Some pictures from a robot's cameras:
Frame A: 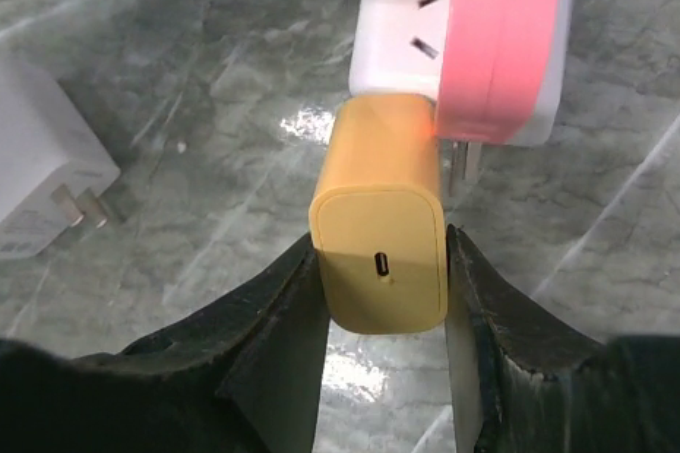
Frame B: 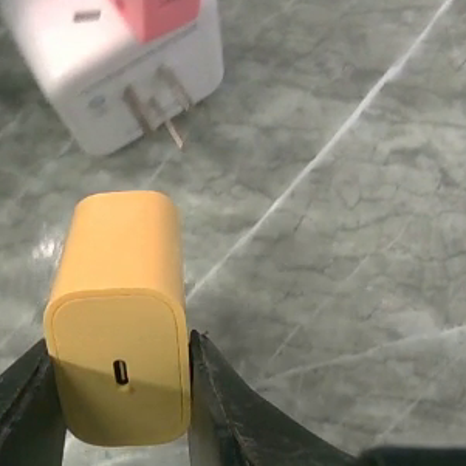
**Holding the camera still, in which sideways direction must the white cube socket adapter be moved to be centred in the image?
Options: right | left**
right

